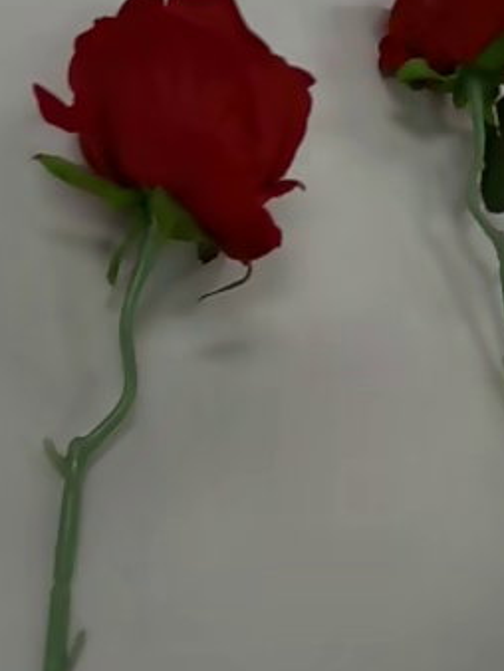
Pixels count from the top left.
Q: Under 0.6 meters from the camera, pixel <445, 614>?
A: Yep
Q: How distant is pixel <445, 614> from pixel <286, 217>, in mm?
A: They're about 168 millimeters apart.
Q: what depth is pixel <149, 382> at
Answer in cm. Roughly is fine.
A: It's roughly 26 centimeters from the lens.
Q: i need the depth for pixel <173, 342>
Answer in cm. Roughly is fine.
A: Around 27 centimeters.
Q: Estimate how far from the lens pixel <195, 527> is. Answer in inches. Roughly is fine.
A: That's 10 inches.
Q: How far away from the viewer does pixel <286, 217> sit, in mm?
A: That's 320 millimeters.
